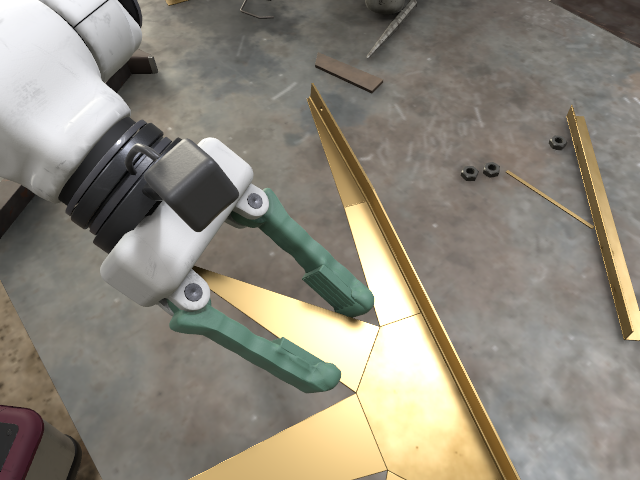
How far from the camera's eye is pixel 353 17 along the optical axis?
2.638 ft

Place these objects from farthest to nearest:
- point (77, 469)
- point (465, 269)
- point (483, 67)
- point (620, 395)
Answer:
point (77, 469), point (483, 67), point (465, 269), point (620, 395)

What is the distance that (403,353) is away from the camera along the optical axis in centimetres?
32.7

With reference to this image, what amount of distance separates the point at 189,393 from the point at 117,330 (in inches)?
3.86

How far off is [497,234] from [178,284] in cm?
39.9

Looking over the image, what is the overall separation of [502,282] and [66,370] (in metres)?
0.415

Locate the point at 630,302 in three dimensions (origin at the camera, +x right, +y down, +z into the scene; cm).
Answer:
(29.3, 5.9, 51.7)

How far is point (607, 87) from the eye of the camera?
0.700 metres

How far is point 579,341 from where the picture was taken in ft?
1.627

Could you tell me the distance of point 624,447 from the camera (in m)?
0.441

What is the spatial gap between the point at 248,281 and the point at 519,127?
378 mm

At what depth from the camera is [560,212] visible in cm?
58.3

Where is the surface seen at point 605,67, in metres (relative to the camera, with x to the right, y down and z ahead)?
(0.378, -0.228, 0.724)

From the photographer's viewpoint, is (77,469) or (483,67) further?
(77,469)

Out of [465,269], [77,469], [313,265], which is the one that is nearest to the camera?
[313,265]

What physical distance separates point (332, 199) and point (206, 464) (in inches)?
11.65

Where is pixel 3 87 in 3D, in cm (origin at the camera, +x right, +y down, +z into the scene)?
(-13.4, -6.5, 23.2)

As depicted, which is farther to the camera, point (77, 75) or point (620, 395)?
point (620, 395)

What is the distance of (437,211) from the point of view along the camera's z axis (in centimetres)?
58.8

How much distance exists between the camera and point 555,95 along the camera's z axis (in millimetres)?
693

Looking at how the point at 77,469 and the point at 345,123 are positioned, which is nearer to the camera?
the point at 345,123

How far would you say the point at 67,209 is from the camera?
0.263 meters

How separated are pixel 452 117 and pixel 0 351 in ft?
3.532
